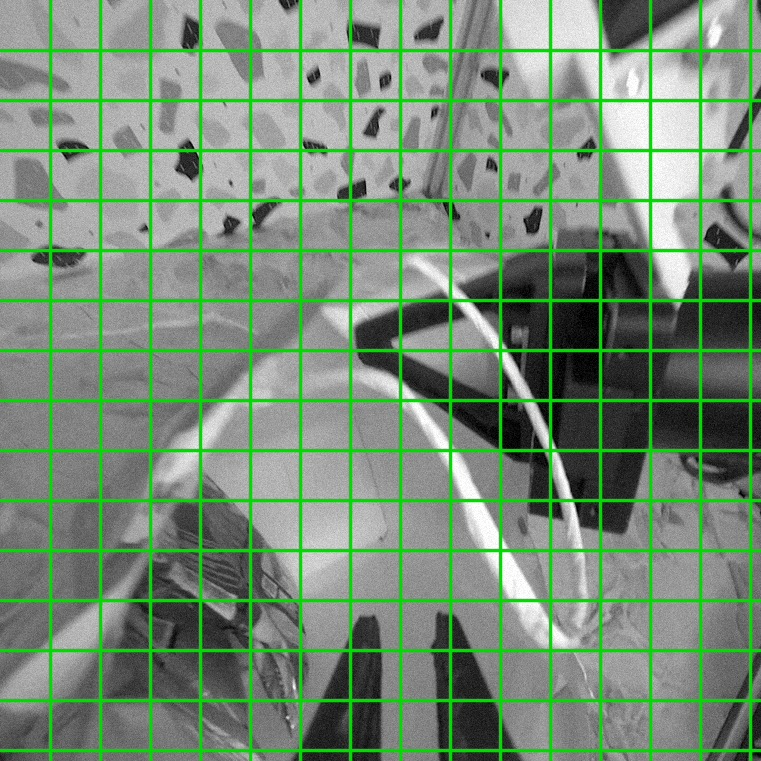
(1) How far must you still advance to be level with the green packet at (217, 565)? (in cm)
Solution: Estimated 11.8 centimetres.
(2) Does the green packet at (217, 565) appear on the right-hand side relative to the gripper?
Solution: no
